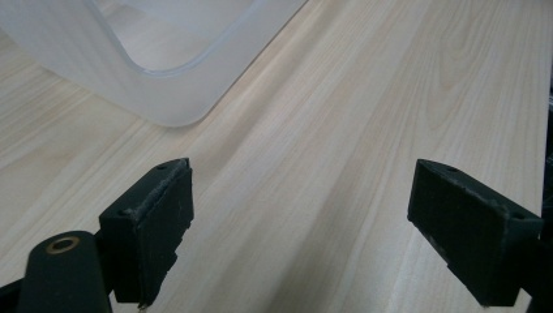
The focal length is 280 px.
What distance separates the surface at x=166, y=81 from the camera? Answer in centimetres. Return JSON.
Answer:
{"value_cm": 12.4}
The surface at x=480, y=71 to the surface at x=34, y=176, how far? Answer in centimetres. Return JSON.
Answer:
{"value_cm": 30.2}
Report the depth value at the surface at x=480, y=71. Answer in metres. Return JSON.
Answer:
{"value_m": 0.216}
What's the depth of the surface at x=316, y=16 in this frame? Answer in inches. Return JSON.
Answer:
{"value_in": 9.4}
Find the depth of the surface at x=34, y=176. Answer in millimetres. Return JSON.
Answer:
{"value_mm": 148}
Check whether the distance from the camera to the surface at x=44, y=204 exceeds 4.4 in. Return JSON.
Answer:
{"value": true}
